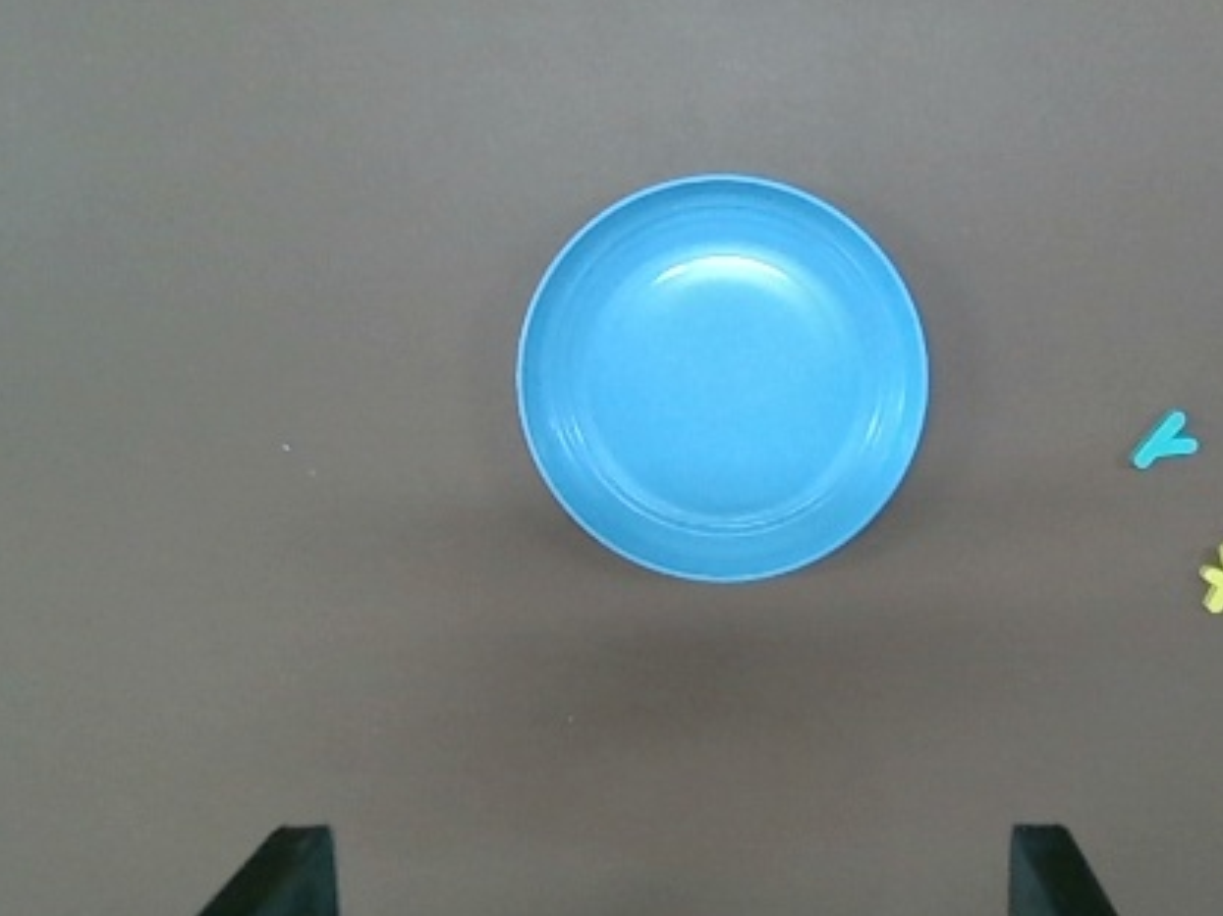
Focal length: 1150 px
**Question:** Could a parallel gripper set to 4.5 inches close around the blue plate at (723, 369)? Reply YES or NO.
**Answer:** NO

